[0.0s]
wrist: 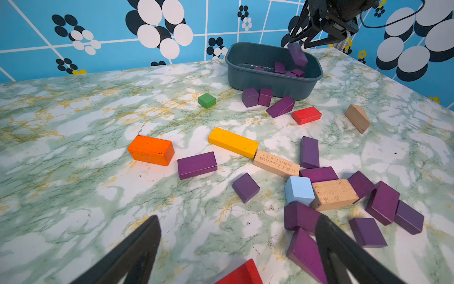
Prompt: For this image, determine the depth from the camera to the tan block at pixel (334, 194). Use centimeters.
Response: 22.4

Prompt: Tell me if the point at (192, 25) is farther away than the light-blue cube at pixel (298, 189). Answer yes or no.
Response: Yes.

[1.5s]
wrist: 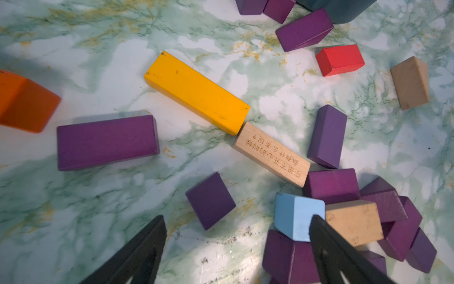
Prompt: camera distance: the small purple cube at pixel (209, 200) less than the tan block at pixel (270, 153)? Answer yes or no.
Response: Yes.

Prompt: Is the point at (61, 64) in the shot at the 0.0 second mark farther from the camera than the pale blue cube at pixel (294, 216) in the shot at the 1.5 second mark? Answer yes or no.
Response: Yes.

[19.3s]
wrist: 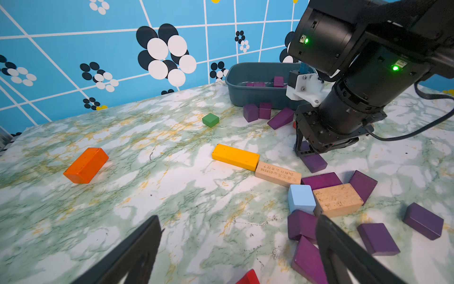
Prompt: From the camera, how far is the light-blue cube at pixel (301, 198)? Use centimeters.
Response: 22.7

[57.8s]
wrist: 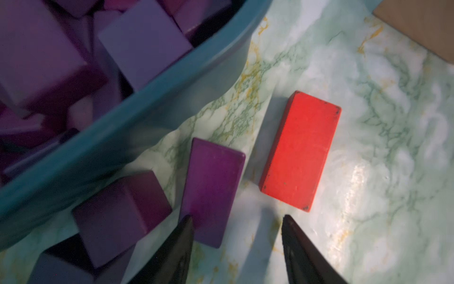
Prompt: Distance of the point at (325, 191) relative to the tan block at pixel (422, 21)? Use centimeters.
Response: 12.6

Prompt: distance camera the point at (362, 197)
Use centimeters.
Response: 10.2

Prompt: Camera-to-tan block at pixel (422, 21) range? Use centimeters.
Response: 10.7

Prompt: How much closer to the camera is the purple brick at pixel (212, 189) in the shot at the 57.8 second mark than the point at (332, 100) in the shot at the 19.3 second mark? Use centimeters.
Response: 11.1

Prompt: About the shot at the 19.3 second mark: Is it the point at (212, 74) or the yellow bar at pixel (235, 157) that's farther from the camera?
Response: point at (212, 74)

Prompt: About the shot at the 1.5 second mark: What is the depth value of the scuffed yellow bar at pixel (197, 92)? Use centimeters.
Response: 14.0

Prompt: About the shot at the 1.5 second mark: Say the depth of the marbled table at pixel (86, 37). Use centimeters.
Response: 13.8

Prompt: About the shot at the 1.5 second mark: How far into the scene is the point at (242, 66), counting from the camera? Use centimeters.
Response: 17.7

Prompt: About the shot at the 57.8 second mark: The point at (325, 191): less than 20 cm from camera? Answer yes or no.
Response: Yes.

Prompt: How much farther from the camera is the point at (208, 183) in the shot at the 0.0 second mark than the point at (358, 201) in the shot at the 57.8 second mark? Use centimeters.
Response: 14.8

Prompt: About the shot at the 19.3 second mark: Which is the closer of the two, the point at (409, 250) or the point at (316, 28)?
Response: point at (316, 28)

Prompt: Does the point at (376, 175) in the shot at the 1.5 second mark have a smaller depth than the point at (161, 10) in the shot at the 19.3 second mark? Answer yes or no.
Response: Yes.

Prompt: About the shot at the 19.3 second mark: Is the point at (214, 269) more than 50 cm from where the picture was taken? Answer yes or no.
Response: No.

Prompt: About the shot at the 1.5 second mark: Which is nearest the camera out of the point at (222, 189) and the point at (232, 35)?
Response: point at (222, 189)

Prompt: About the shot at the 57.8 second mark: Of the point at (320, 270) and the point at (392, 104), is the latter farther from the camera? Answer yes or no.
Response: Yes.

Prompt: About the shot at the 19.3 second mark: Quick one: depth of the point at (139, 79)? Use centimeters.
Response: 48.8

